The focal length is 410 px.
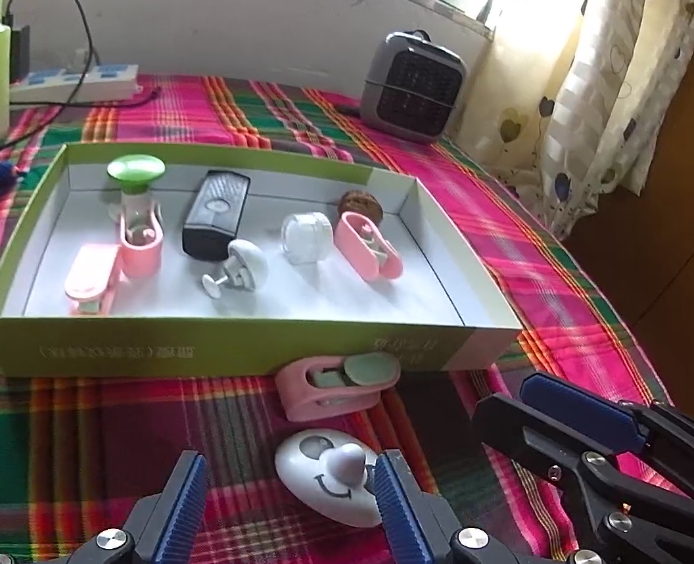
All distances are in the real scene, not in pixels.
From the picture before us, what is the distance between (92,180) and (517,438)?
26.3cm

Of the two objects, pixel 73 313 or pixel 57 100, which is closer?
pixel 73 313

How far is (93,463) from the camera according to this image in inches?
4.35

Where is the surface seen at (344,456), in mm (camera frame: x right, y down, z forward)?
(0, 56, 123)

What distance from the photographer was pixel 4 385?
0.375ft

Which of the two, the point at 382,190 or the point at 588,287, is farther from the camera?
the point at 588,287

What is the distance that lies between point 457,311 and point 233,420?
0.158 m

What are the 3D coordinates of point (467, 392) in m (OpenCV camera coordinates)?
(0.065, 0.056, 0.203)

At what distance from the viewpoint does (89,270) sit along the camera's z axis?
0.141 metres

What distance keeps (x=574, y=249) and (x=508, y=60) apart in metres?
0.593

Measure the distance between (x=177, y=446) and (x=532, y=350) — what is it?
227 mm

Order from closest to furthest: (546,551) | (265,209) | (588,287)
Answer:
(546,551), (265,209), (588,287)

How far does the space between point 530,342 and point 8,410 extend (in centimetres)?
29.7

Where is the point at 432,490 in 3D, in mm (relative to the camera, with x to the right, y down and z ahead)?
(39, 86, 152)

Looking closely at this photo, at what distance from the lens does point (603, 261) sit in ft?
3.197

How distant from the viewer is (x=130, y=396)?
0.443ft

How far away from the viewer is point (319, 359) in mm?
156

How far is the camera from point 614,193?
918 millimetres

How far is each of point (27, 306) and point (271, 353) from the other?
117 millimetres

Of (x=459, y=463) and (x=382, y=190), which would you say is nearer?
(x=459, y=463)

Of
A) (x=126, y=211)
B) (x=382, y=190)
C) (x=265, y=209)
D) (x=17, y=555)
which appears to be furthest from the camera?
(x=382, y=190)

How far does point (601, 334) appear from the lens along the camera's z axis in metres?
0.317

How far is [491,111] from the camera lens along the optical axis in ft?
2.346
